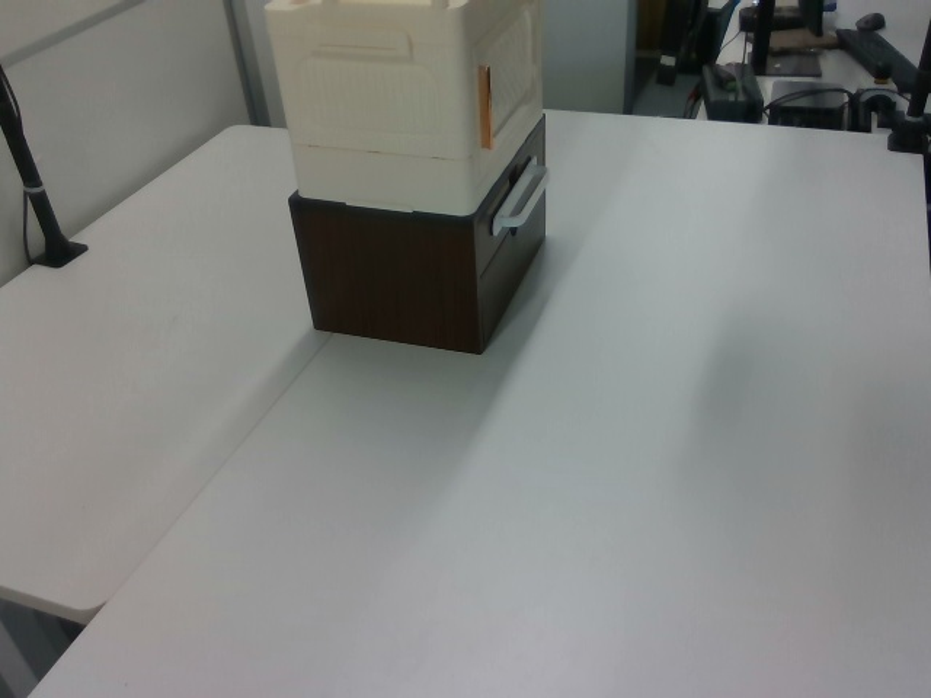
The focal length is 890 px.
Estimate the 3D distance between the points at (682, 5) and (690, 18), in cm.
4.6
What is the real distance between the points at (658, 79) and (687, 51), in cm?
9.4
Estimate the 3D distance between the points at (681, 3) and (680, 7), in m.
0.005
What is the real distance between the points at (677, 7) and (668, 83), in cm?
9.3
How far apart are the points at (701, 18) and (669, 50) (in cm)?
10.5
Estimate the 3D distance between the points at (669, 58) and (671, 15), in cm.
5.4
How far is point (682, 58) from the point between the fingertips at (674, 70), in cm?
4.3
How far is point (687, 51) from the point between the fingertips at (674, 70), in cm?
4.5
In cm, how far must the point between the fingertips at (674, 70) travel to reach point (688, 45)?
4.7
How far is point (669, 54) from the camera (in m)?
1.01
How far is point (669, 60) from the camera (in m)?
1.01
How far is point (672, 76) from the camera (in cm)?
102.9
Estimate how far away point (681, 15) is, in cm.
96.8
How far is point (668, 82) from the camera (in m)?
1.03
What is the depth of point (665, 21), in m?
0.98
